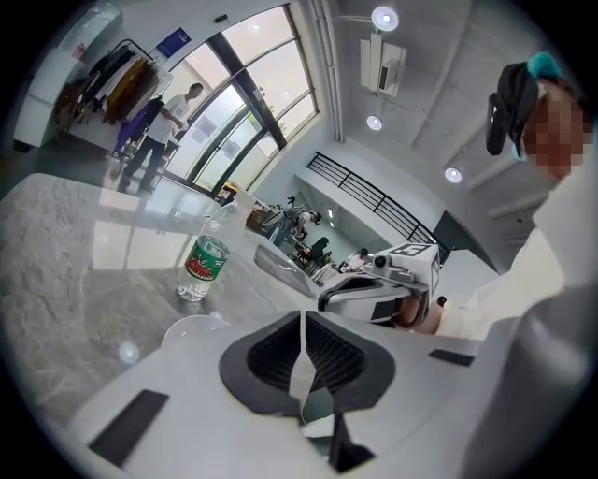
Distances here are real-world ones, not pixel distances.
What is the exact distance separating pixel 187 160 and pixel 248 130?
5.176 feet

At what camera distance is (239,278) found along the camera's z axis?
0.405 m

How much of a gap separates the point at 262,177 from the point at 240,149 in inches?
39.99

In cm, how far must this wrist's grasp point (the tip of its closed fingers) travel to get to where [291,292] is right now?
49.2

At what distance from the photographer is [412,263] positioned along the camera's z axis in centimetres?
15.9

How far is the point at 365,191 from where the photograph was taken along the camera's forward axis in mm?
4107

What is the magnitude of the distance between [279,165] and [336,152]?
2.188 meters

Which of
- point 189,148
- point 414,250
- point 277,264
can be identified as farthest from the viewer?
point 189,148

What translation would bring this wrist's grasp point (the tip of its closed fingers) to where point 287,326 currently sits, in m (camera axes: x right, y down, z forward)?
(-0.017, 0.004, -0.026)

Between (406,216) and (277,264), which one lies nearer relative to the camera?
(277,264)

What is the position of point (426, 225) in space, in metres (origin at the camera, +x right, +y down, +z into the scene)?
(3.713, -0.401, 3.362)

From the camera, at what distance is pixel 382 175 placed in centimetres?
393.0

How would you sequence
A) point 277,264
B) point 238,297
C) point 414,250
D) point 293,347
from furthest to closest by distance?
point 277,264 → point 238,297 → point 414,250 → point 293,347

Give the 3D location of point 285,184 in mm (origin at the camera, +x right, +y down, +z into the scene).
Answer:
(-549, -1895, 4674)

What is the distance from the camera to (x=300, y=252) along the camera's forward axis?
11.964ft

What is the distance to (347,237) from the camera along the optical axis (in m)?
5.325

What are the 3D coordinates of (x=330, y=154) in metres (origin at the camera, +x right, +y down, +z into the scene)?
(1.041, -3.047, 4.573)

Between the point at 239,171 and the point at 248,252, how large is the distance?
3663mm

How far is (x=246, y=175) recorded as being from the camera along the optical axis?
3.638 m

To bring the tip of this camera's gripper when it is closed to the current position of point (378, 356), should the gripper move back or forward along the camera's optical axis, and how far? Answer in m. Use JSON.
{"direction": "back", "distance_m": 0.068}

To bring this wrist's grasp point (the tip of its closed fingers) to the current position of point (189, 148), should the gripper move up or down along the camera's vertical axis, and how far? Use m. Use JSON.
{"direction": "up", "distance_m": 1.897}

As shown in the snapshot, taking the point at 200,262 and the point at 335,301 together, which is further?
the point at 200,262

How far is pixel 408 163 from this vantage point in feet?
11.387

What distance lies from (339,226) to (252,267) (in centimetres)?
518.3

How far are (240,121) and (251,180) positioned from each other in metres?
1.673

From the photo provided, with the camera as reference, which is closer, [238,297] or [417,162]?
[238,297]

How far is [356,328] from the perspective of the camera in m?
0.073
